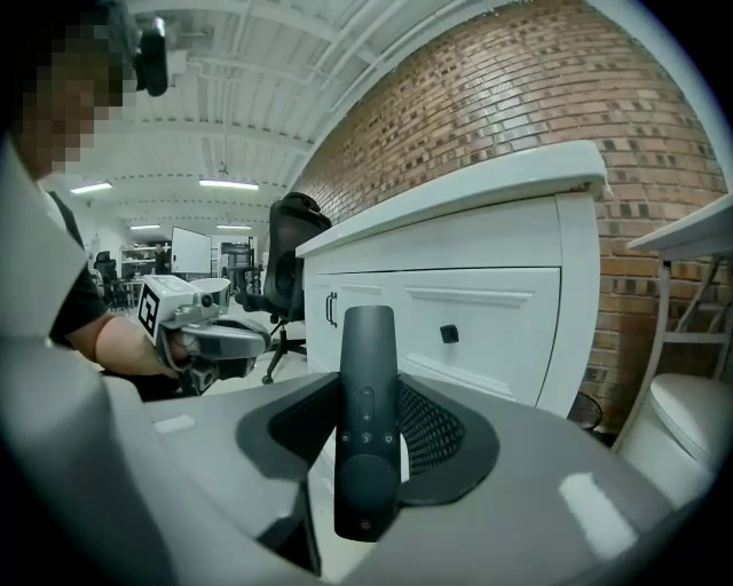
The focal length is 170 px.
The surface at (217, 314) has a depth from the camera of 20.4 cm.
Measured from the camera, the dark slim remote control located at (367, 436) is 8.3 cm away.
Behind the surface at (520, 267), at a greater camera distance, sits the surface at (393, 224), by 15.9 cm.
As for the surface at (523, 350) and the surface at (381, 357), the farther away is the surface at (523, 350).
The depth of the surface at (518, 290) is 18.5 cm.
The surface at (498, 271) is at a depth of 20.5 cm.
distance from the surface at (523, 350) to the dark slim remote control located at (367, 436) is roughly 23.2 cm
